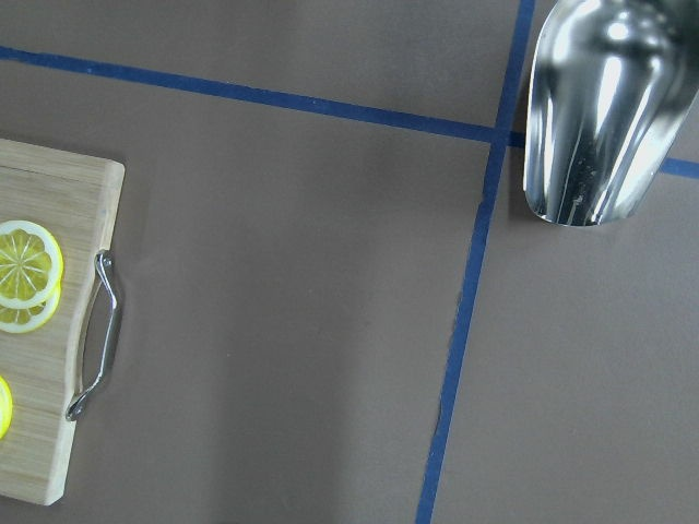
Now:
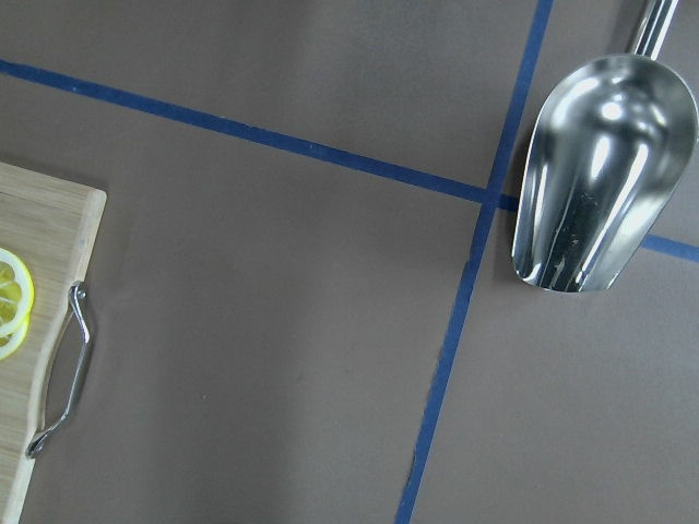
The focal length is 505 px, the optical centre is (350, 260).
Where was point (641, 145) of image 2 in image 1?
[653, 63]
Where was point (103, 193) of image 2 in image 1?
[120, 165]
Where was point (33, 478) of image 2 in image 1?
[75, 440]
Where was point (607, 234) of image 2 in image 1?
[624, 161]
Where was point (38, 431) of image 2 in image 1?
[76, 394]
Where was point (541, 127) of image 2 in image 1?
[541, 55]
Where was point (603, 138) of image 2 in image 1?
[611, 60]
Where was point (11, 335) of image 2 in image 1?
[45, 303]
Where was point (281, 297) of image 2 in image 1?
[295, 253]
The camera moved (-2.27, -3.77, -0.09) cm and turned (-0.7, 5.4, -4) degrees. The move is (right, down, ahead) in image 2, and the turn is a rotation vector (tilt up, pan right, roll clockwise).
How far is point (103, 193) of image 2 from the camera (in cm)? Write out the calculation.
Match in image 1: (120, 165)
Lens distortion: small
Corrected for the turn = (120, 165) rotated by (0.7, -5.4, 4) degrees = (67, 135)
Parallax in y = 135 - 193 = -58 px
Pixels from centre = 135 - 260 = -125 px
Depth = (focal length · move down - pixels from centre · move ahead) / parallax = (505 · (-3.77) - (-125) · (-0.09)) / (-58) = (-1903.85 - 11.25) / (-58) = -1915.1 / (-58) = 33.0 cm
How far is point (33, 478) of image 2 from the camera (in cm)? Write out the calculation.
Match in image 1: (75, 440)
Lens distortion: small
Corrected for the turn = (75, 440) rotated by (0.7, -5.4, 4) degrees = (-2, 421)
Parallax in y = 421 - 478 = -57 px
Pixels from centre = 421 - 260 = 161 px
Depth = (focal length · move down - pixels from centre · move ahead) / parallax = (505 · (-3.77) - 161 · (-0.09)) / (-57) = (-1903.85 - (-14.49)) / (-57) = -1889.36 / (-57) = 33.1 cm
